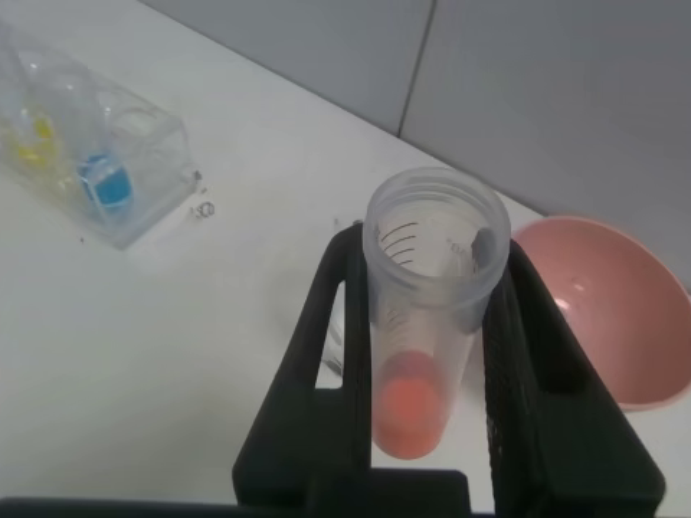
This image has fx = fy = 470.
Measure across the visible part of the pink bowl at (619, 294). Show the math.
True size ≈ 14.4 cm
Opposite edges: (571, 217), (680, 395)
Size in pixels = √((680 - 571)² + (395 - 217)²) = 209 px
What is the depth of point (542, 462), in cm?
6.7
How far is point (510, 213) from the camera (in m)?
0.453
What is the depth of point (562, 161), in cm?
41.3
